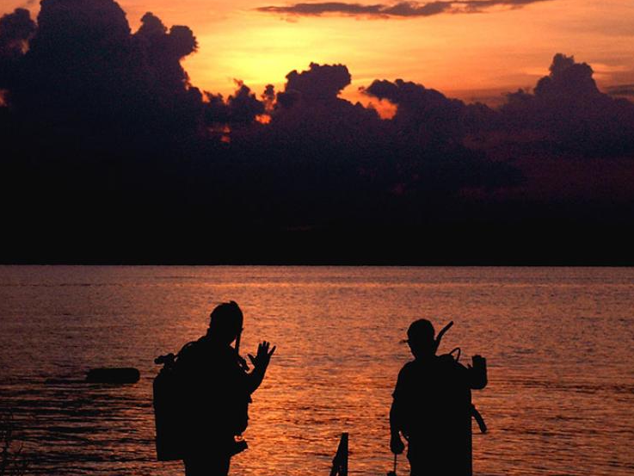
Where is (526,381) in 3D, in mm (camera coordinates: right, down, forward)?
(8098, 5575, 47637)

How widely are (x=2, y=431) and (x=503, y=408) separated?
50.0ft

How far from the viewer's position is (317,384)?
45.0 metres

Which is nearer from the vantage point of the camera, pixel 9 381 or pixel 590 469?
pixel 590 469

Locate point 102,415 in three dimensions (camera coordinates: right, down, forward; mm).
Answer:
(-5844, 4838, 33227)

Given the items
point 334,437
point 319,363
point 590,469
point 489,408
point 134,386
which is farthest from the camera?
point 319,363

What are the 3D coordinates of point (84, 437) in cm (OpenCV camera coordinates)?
(-529, 455, 2773)

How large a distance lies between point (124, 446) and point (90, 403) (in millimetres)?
10668

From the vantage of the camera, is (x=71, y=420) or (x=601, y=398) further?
(x=601, y=398)

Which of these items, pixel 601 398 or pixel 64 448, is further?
pixel 601 398

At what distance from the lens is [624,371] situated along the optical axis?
54053 mm

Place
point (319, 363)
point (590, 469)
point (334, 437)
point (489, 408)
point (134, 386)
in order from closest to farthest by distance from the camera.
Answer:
point (590, 469)
point (334, 437)
point (489, 408)
point (134, 386)
point (319, 363)

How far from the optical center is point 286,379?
47.5m

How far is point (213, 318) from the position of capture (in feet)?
41.3

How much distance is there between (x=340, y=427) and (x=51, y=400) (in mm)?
10689

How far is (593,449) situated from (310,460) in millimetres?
6780

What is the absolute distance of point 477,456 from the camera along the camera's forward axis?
84.4ft

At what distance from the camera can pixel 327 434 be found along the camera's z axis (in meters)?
29.3

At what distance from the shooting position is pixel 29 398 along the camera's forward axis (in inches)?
1491

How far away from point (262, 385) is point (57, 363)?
548 inches

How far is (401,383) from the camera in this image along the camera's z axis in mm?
15069

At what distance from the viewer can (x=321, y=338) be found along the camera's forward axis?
77.4 metres

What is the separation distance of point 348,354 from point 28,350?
16344 millimetres
